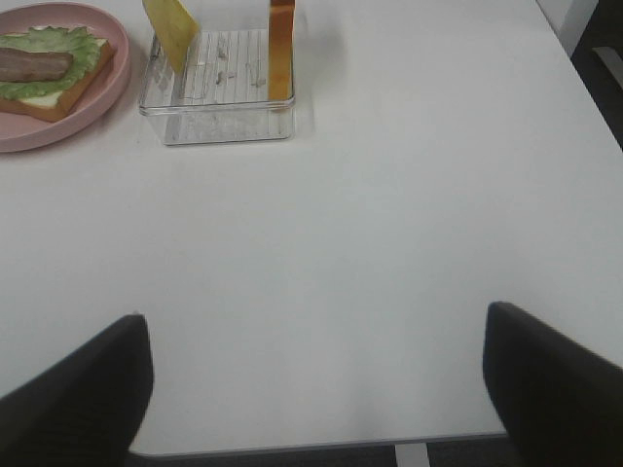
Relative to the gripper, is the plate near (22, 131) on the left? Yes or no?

yes

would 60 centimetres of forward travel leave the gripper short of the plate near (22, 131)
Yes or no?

no

